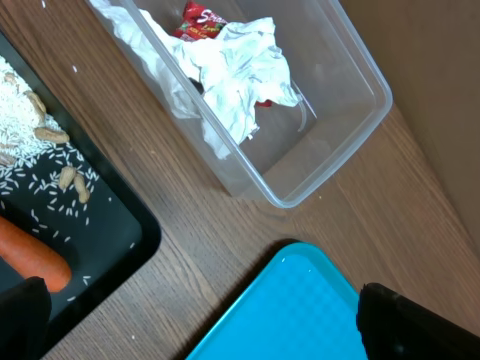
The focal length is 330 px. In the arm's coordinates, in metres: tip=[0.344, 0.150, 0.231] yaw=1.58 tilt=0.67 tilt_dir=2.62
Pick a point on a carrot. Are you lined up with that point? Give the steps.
Carrot: pixel (25, 253)
Going straight down, the gripper lands at: (112, 240)
Offset right in the picture: about -0.071 m
Offset up in the picture: about -0.008 m
Picture right, in the arm's axes = (cos(yaw), sin(yaw)) = (cos(1.58), sin(1.58)) = (-0.009, 1.000)
Picture up, in the arm's axes = (-sin(yaw), cos(yaw)) = (-1.000, -0.009)
Move = offset right * picture right + offset up * picture up = -0.071 * (-0.009, 1.000) + (-0.008) * (-1.000, -0.009) = (0.009, -0.071) m
Goal = tip + move = (0.344, 0.150) + (0.009, -0.071) = (0.353, 0.079) m
Distance to move = sqrt(0.009^2 + (-0.071)^2) = 0.072 m
Lined up (within 0.02 m)? 0.072 >= 0.02, so no
